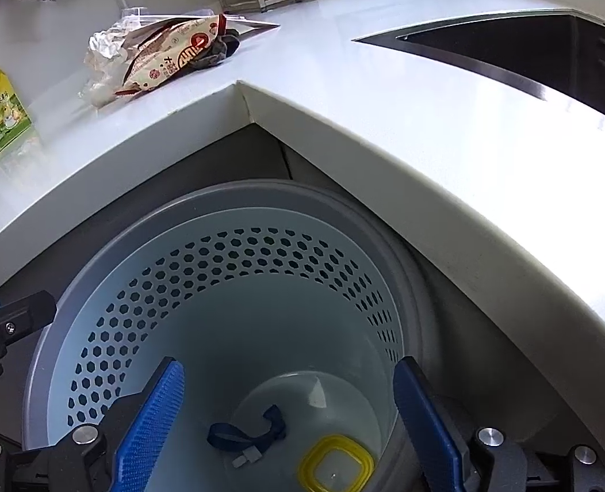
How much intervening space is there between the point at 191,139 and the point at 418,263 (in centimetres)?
17.7

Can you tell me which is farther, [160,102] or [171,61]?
[171,61]

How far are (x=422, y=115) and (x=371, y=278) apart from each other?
10.1cm

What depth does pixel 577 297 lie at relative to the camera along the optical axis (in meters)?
0.07

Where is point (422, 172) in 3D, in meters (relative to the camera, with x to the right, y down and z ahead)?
(0.039, -0.024, 0.110)

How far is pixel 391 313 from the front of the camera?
0.18 m

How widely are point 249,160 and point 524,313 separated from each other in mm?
240

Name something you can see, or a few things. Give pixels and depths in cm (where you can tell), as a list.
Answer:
- dark sink (603, 61)
- grey perforated trash bin (183, 211): 25.9 cm
- blue strap (266, 441): 35.3 cm
- yellow-rimmed lid (336, 470): 31.9 cm
- printed snack bag (172, 56): 27.3 cm

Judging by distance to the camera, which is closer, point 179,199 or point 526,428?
point 526,428

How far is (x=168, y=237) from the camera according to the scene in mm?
269

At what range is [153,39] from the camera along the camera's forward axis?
0.856ft

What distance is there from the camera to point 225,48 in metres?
0.28

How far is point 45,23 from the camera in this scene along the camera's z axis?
0.48 m

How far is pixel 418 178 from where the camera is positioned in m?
0.11

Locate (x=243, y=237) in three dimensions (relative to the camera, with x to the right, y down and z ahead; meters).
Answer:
(-0.046, -0.007, 0.276)

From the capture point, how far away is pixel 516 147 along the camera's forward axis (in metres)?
0.11

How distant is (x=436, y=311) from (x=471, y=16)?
30.7 cm

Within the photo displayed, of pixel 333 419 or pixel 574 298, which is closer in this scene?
pixel 574 298
